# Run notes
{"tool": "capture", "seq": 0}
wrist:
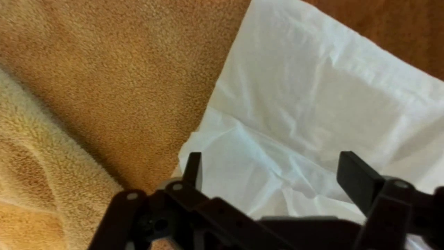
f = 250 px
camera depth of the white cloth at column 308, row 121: 19.2 centimeters
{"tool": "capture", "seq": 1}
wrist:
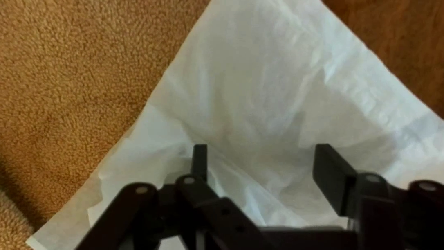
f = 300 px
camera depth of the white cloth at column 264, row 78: 16.0 centimeters
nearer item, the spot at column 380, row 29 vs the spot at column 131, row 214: The spot at column 131, row 214
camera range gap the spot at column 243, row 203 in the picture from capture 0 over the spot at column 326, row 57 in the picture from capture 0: 3.4 centimeters
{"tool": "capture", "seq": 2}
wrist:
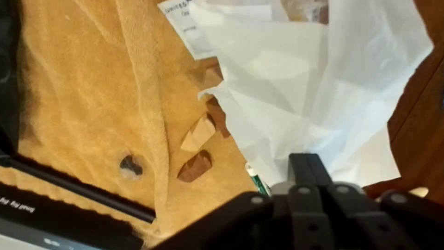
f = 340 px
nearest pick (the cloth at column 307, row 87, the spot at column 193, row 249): The spot at column 193, row 249
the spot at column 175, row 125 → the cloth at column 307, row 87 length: 36.6 centimeters
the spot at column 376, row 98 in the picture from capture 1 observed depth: 16.2 centimeters
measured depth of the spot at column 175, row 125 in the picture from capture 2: 50.9 centimeters
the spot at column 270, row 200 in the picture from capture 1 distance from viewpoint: 18.1 centimeters
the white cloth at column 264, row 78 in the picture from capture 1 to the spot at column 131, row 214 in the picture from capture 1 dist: 9.7 centimeters
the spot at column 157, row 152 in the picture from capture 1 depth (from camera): 17.3 centimeters
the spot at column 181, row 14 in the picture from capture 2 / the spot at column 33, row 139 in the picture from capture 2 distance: 38.3 centimeters
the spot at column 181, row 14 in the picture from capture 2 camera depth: 39.1 centimeters
